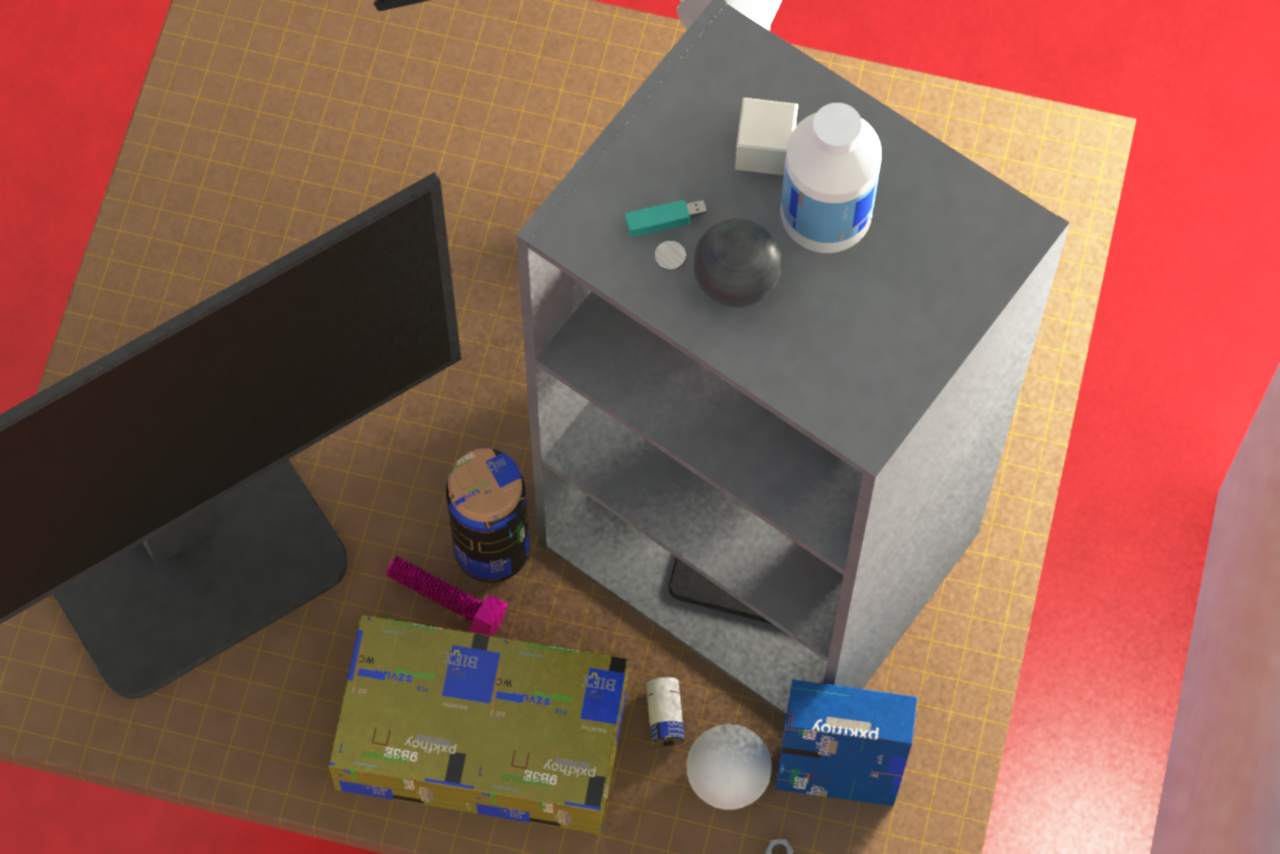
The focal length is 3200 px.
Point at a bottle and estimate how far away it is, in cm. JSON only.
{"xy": [830, 179], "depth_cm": 199.0}
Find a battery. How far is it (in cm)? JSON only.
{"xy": [665, 712], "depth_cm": 253.6}
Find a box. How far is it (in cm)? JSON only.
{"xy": [845, 742], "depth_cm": 239.5}
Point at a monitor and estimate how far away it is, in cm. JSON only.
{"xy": [206, 444], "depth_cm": 243.0}
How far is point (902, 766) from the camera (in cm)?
243.1
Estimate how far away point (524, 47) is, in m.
2.792
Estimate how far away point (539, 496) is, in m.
2.508
